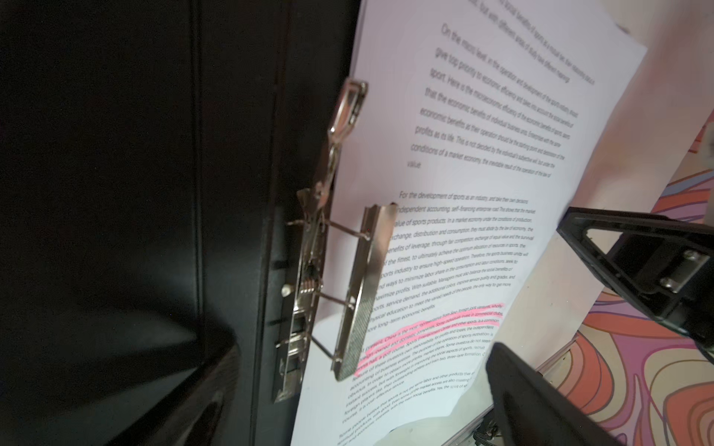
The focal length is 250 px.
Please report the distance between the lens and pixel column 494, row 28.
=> 102 millimeters
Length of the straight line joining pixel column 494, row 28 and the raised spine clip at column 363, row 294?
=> 113 millimeters
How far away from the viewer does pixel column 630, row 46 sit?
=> 172 millimeters
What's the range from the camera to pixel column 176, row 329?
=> 83 millimeters
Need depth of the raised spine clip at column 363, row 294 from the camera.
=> 86 millimeters
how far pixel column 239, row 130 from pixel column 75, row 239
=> 47 millimeters
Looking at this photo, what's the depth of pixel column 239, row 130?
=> 71 millimeters
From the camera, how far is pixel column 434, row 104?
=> 102 millimeters
